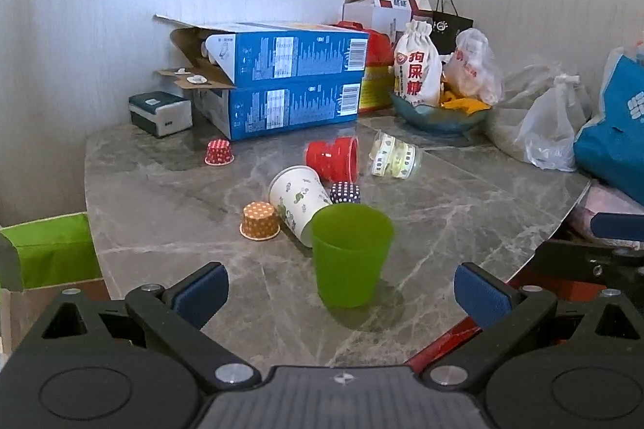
(1) Assuming identical actual sizes, which would cover more pixels: the red cup at (333, 161) or the green cup at (352, 236)?
Solution: the green cup
(2) Reading the image line by line, starting at the top like a page of text, which of the red cup at (333, 161) or the green cup at (352, 236) comes later?
Solution: the green cup
